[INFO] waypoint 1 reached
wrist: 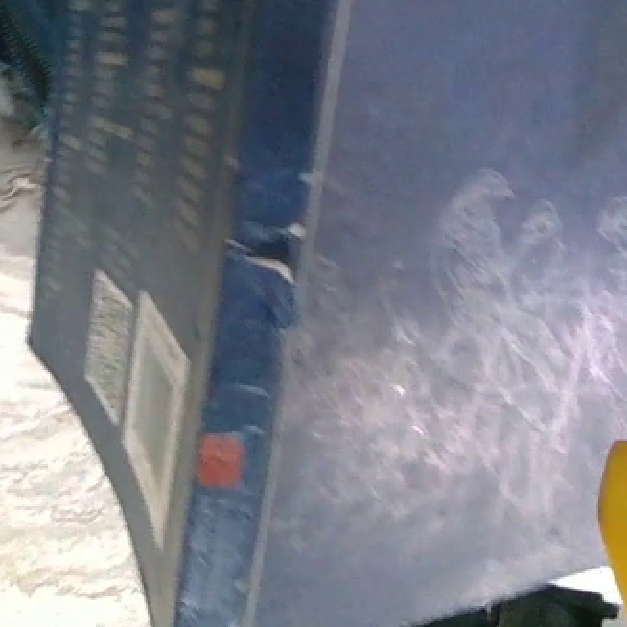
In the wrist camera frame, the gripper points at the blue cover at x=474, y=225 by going up.
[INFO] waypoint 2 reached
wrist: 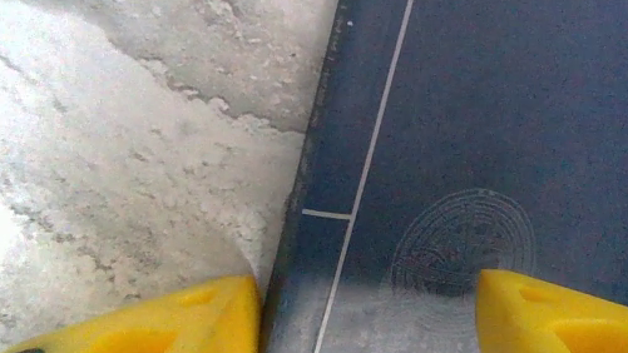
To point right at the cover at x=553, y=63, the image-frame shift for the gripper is up.
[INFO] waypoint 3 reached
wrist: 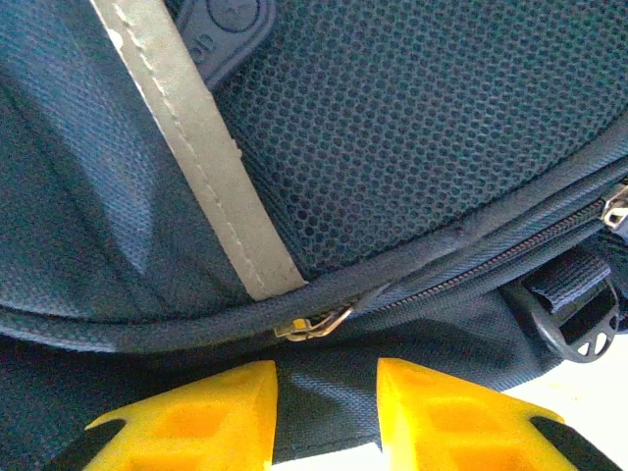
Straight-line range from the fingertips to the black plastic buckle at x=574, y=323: 3 inches.
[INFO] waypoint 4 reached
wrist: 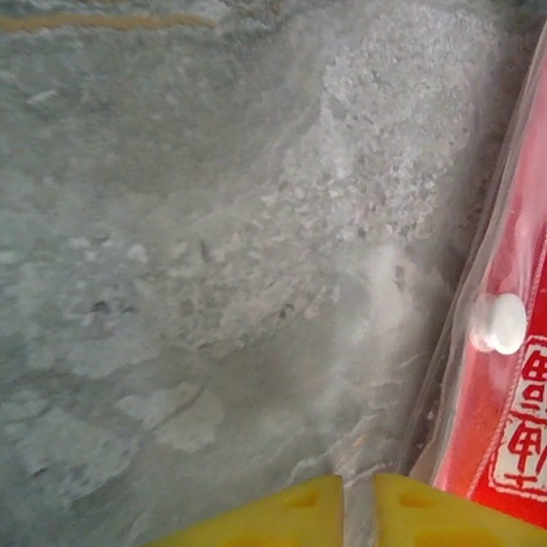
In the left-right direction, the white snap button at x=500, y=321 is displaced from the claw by 1 inch to the right.
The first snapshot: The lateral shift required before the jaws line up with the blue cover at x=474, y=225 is 1 inch to the right.
